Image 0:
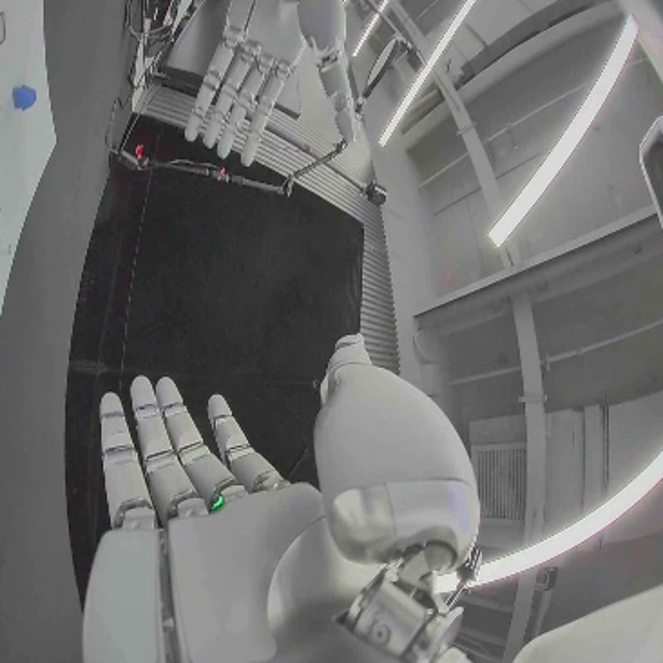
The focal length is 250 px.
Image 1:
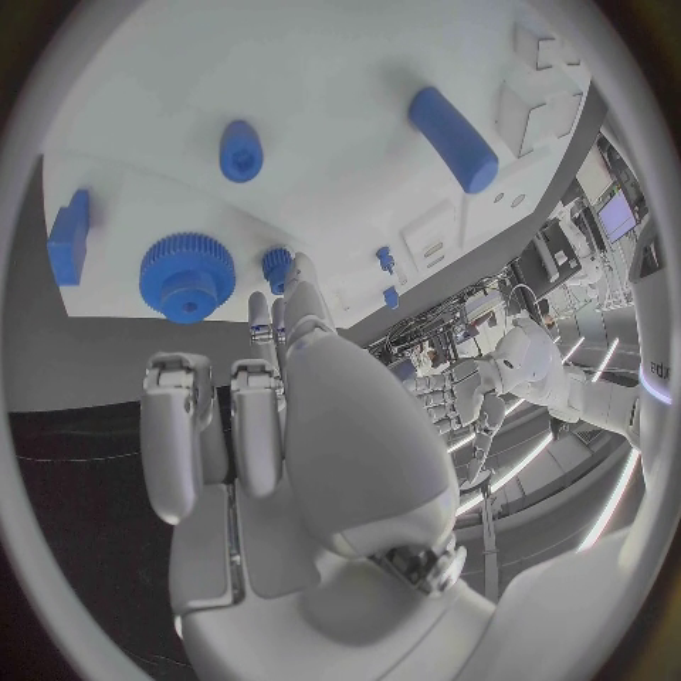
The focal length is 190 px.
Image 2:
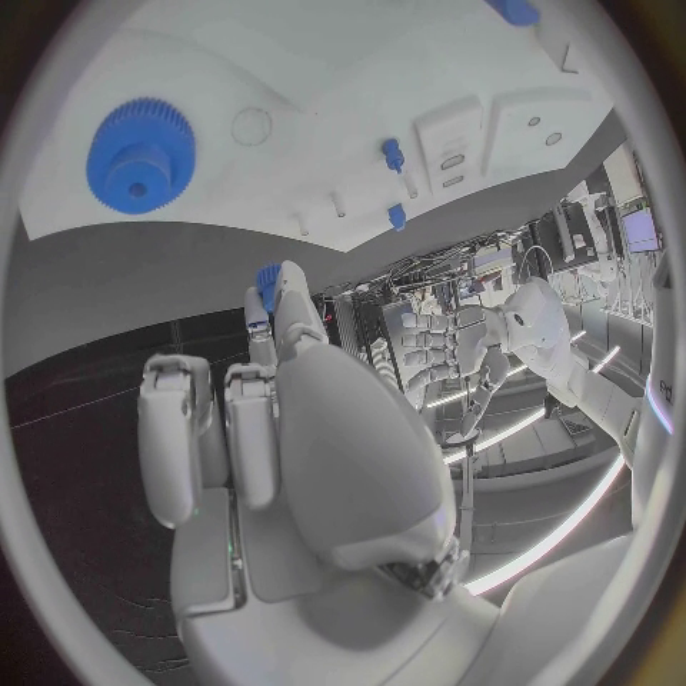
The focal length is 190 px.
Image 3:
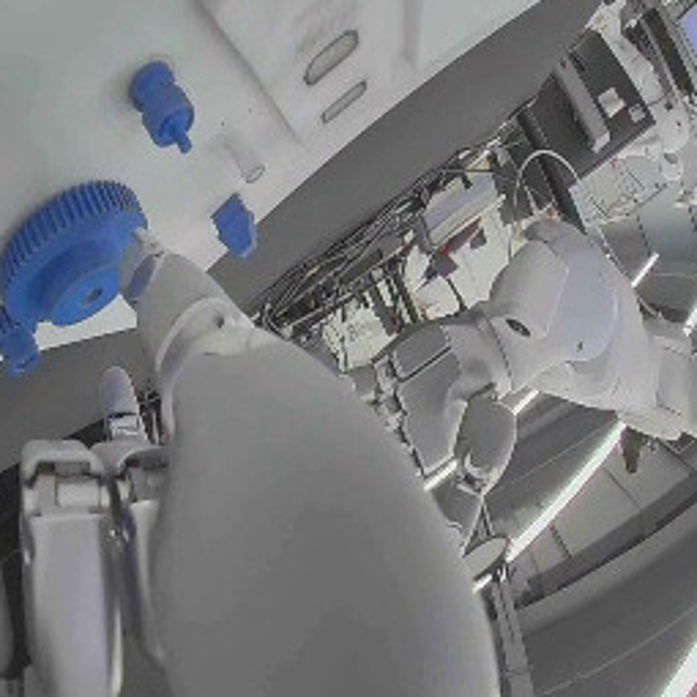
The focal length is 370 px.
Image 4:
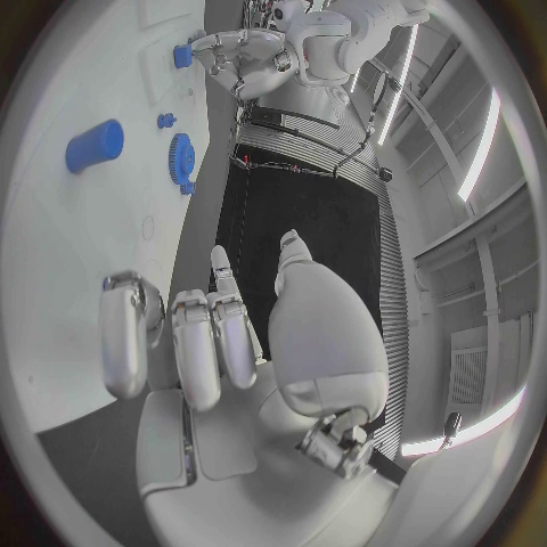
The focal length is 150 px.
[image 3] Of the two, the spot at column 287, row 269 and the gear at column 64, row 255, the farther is the spot at column 287, row 269.
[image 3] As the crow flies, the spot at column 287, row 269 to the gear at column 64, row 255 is 0.43 m.
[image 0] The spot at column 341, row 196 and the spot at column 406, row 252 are 0.90 m apart.
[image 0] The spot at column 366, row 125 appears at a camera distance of 2.35 m.
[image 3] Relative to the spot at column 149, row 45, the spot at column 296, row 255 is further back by 0.41 m.
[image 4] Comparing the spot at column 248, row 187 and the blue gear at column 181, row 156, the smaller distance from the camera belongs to the blue gear at column 181, row 156.
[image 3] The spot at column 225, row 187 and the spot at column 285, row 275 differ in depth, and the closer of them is the spot at column 225, row 187.
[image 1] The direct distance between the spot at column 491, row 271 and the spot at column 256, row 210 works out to 0.67 m.
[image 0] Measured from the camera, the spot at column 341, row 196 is 1.67 m away.
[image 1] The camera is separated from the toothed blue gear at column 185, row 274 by 0.08 m.
